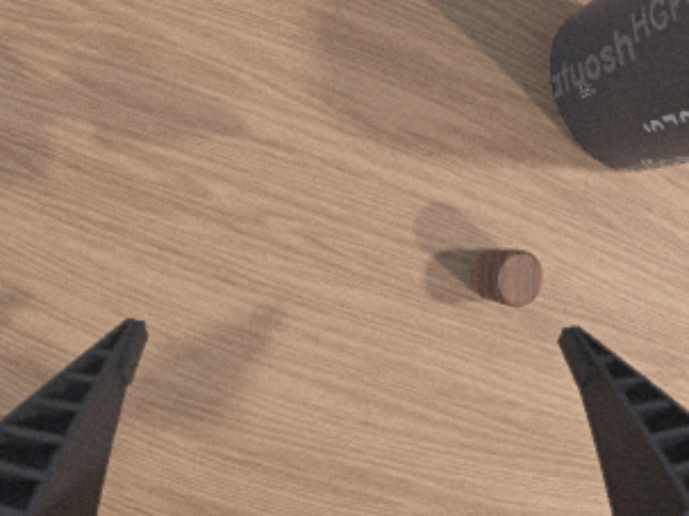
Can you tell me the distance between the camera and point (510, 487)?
18.6cm

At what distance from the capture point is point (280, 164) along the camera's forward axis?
168 mm

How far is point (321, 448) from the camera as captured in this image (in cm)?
17.4

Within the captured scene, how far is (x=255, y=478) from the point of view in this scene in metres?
0.171

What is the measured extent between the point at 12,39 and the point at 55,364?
0.424 ft

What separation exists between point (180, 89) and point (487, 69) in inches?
4.57

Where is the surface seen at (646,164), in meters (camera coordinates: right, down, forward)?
(0.116, -0.034, 0.163)

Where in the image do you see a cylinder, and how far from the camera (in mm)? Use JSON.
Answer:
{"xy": [508, 276], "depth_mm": 157}

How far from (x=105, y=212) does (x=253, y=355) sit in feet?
0.240

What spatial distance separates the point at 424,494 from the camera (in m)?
0.181

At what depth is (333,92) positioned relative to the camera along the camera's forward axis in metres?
0.169

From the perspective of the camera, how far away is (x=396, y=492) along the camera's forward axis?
0.179 m

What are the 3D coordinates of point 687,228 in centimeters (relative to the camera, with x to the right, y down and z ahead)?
(16.1, -1.1, 19.3)

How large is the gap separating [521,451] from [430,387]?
0.172 ft

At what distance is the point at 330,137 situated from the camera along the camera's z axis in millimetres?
170
